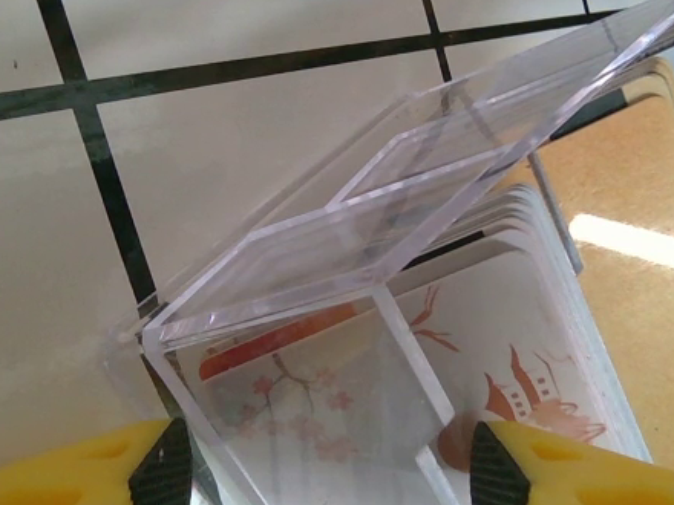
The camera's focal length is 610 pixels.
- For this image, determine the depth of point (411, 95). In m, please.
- 0.150 m.
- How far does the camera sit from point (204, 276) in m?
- 0.106 m.
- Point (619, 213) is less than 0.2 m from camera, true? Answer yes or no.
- Yes.
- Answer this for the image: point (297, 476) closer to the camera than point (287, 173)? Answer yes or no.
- Yes.
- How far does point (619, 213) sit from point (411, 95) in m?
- 0.066 m.
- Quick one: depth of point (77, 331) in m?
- 0.091 m.
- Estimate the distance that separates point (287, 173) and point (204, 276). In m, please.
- 0.029 m.
